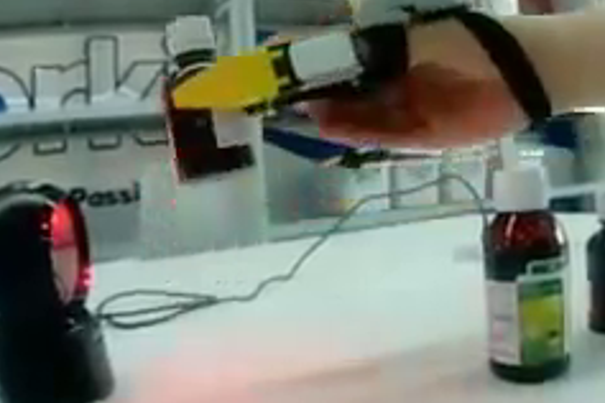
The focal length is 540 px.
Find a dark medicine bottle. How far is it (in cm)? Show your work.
Location: (524, 241)
Edges: (525, 169), (525, 381)
Size in the image = 381 - 169 = 212 px
Real size ~ 11.3 cm
Distance = focal length * real size / size in the image = 540 * 11.3 / 212 = 28.8 cm
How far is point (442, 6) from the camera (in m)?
0.293
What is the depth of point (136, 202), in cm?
254.5
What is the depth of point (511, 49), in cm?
29.7
